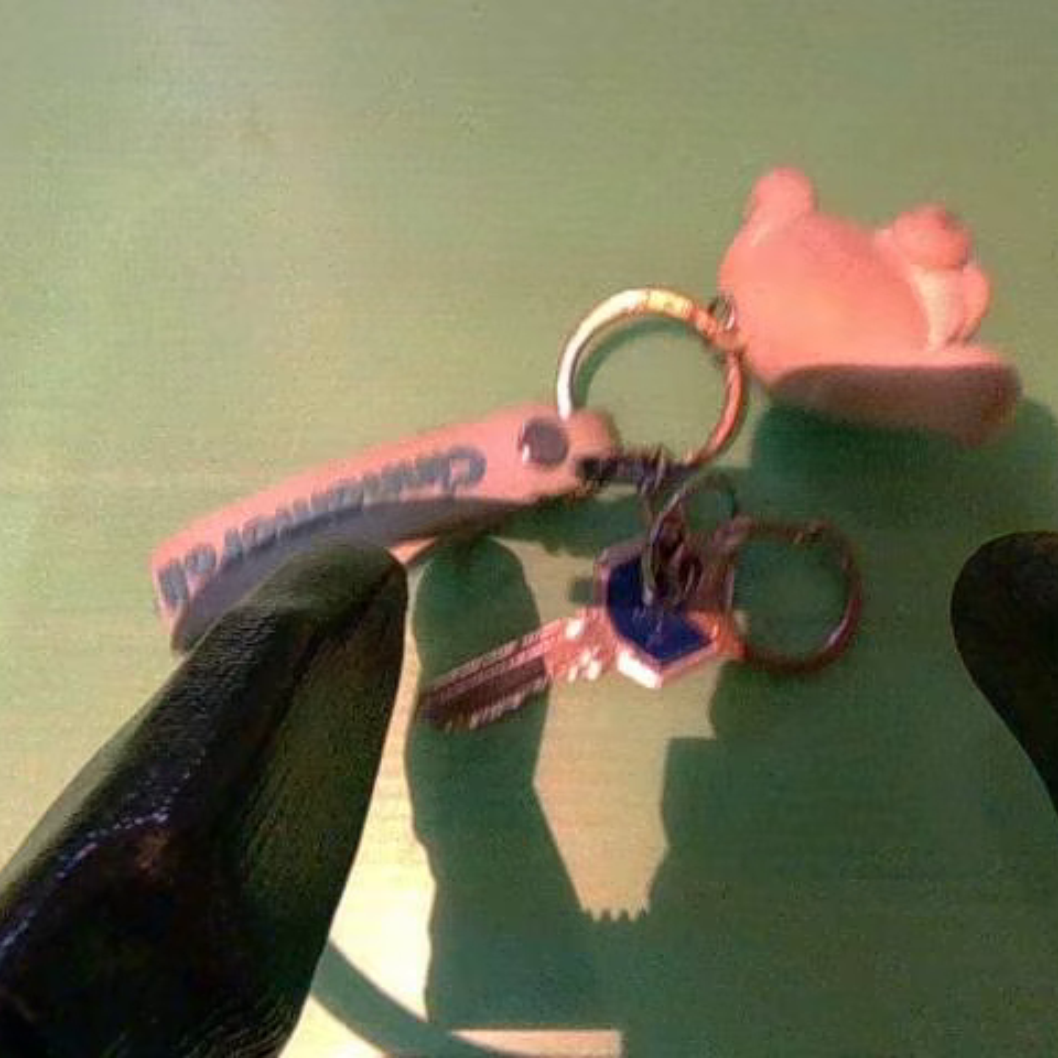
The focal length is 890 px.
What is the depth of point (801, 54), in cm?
14.2
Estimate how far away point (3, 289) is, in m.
0.138
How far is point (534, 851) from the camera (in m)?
0.111
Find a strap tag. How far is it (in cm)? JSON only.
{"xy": [375, 519], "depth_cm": 11.1}
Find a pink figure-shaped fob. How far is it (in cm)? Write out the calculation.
Position in the image: (862, 307)
Edge pixels: (722, 270), (974, 335)
Size in the image = √((974 − 722)² + (335 − 270)²) = 260 px
Actual size ≈ 3.3 cm
Distance from the camera = focal length × actual size ÷ size in the image = 890 × 3.3 ÷ 260 = 11.3 cm
